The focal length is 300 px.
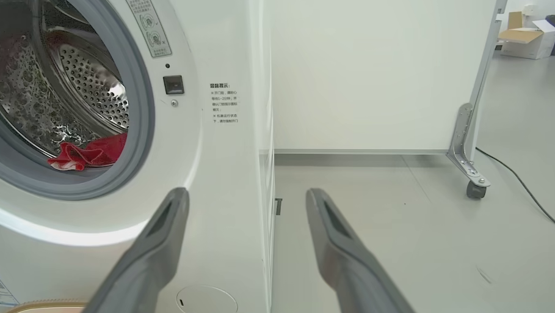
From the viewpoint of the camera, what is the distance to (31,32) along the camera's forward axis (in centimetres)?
52.5

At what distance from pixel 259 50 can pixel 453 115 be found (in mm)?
778

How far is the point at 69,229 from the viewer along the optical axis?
40.7cm

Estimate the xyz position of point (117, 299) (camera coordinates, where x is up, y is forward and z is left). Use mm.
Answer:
(-29, 56, 33)

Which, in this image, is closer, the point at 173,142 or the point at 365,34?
the point at 173,142

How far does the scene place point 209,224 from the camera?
1.244 ft

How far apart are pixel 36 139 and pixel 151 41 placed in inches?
12.92

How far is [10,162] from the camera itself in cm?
37.2

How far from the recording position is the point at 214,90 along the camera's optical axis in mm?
297

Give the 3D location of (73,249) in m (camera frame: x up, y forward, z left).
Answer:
(-0.140, 0.404, 0.305)

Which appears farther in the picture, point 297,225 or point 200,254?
point 297,225

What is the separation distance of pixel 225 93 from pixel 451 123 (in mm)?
826

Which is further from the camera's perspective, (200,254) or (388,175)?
(388,175)

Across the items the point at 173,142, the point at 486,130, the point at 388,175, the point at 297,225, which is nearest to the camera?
the point at 173,142

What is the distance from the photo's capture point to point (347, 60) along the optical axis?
838mm

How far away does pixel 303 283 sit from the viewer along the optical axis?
0.601 m

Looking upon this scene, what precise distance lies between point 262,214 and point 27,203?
0.349 metres

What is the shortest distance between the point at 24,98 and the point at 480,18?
1.016m

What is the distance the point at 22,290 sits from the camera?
457 millimetres

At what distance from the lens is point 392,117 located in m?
0.916

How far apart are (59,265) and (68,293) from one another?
7.4 cm

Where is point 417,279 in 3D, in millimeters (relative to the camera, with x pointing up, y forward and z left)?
(-244, 620, -275)

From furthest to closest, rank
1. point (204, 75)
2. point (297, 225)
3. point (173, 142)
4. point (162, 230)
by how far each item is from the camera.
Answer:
point (297, 225) → point (173, 142) → point (204, 75) → point (162, 230)
